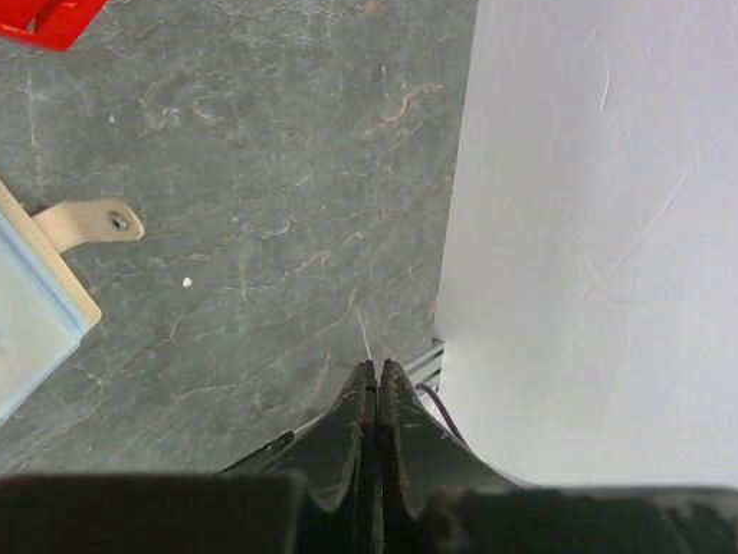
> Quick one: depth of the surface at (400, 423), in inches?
Approximately 3.9 inches.
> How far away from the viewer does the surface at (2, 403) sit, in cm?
Estimated at 25.2 centimeters.
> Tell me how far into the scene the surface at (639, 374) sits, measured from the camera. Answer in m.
Somewhere near 0.713 meters.
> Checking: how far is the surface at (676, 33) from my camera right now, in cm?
Estimated at 64.0 centimeters.
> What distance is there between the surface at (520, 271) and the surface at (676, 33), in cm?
I get 32.8 centimeters.
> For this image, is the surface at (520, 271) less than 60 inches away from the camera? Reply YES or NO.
YES
